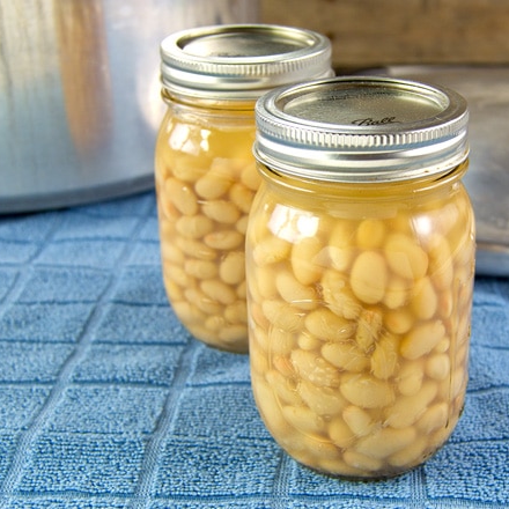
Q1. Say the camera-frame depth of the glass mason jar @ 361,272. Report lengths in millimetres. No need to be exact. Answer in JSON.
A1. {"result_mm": 472}

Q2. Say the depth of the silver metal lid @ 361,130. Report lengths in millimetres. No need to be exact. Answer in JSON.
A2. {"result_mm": 459}

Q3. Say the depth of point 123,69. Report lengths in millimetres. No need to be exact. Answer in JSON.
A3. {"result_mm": 707}

